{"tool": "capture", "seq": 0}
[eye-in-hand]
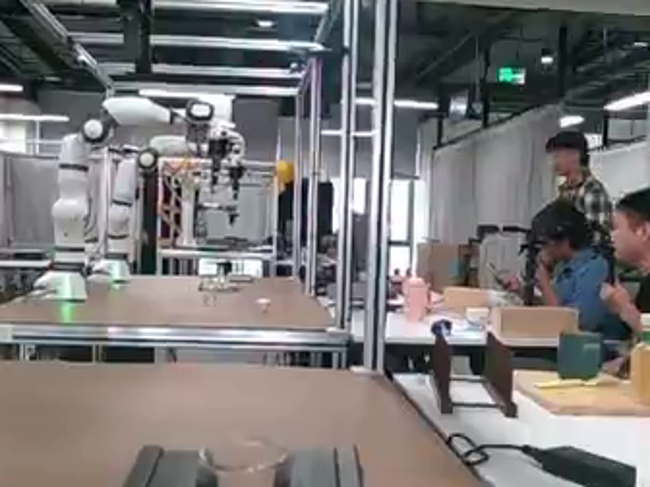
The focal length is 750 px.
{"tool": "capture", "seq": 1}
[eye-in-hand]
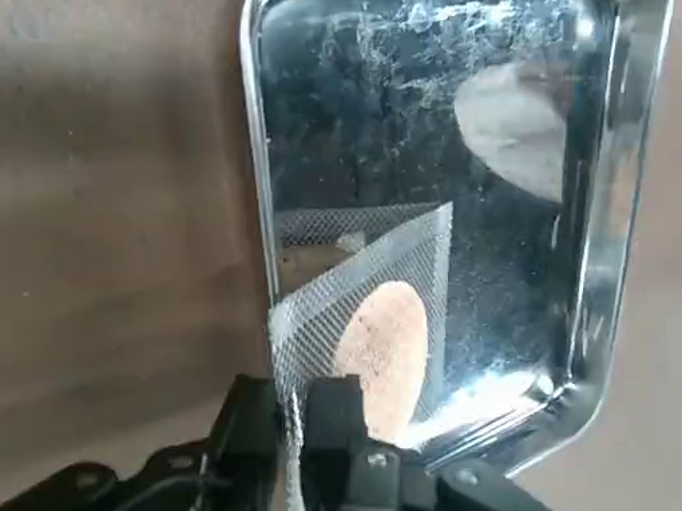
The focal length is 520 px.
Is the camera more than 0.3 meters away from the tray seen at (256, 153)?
no
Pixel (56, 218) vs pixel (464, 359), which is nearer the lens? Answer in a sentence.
Pixel (56, 218) is the nearer one.
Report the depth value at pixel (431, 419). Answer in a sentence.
It's 0.28 meters away.
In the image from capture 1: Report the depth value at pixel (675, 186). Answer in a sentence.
Its depth is about 0.32 meters.
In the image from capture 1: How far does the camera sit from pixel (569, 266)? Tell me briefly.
Around 0.29 meters.
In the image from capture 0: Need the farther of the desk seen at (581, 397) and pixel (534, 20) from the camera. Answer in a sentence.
The farther one is pixel (534, 20).
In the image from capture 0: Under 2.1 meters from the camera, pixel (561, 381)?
yes
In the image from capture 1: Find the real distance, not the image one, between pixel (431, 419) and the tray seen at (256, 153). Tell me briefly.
Looks like 0.18 meters.
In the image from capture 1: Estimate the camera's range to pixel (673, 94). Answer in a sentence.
Pixel (673, 94) sits about 0.29 meters away.
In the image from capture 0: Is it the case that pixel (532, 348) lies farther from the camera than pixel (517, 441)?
yes
